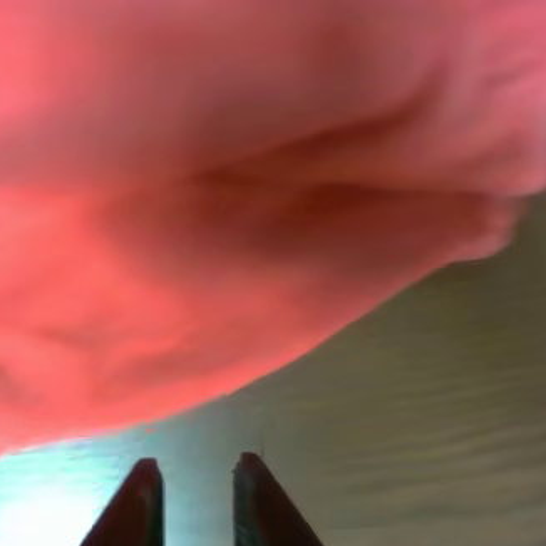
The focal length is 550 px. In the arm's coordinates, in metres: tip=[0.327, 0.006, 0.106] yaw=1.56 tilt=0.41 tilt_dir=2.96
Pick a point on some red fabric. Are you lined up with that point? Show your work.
Red fabric: at (37, 210)
Going straight down, the gripper lands at: (173, 382)
Gap right in the image ≈ -0.052 m
Gap up in the image ≈ 0.065 m
Image right, in the arm's axes = (cos(yaw), sin(yaw)) = (cos(1.56), sin(1.56)) = (0.011, 1.000)
Image up, in the arm's axes = (-sin(yaw), cos(yaw)) = (-1.000, 0.011)
Move = gap right * image right + gap up * image up = -0.052 * (0.011, 1.000) + 0.065 * (-1.000, 0.011) = (-0.066, -0.051) m
Target = tip + move = (0.327, 0.006) + (-0.066, -0.051) = (0.261, -0.045) m
Distance to move = sqrt((-0.066)^2 + (-0.051)^2) = 0.083 m
Lined up (within 0.02 m)? 0.083 >= 0.02, so no
